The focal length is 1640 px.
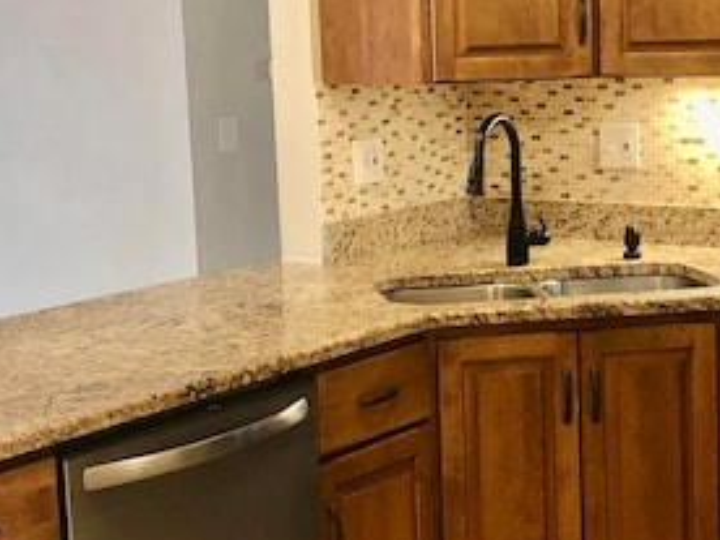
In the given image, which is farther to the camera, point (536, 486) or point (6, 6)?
point (6, 6)

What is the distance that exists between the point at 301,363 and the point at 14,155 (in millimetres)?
2594

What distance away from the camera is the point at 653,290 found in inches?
143

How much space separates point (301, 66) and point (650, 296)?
41.3 inches

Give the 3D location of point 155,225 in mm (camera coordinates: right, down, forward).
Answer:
(-609, -133, 4945)

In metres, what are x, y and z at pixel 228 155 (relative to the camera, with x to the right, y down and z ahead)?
(-0.39, -0.34, 4.91)

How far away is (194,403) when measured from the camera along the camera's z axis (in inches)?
107

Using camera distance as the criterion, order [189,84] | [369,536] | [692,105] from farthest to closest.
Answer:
1. [189,84]
2. [692,105]
3. [369,536]

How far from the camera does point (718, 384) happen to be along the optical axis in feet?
10.7

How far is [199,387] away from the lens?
2.70 metres

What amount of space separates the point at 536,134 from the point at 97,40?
1525 mm

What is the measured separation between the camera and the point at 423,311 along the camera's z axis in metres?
3.22

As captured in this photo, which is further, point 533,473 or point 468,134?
point 468,134

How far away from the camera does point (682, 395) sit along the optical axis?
10.8ft

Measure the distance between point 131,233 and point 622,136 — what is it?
1.69 metres

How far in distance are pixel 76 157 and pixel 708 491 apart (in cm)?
249

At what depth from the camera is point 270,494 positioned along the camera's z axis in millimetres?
2862

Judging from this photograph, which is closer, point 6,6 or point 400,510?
point 400,510

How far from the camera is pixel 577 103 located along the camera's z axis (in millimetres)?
4051

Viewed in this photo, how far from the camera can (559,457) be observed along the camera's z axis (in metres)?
3.32

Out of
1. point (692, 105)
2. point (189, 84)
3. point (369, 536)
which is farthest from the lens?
point (189, 84)

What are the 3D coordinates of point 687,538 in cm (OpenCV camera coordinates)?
(67, 55, 335)

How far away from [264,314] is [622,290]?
35.1 inches
